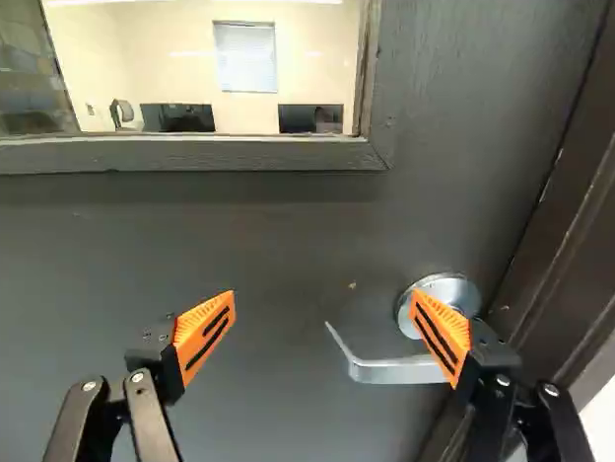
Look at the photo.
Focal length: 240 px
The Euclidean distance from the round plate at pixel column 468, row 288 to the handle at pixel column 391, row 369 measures 114 mm.
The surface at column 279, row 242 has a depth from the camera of 205 mm.
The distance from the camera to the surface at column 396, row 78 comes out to 155 mm.
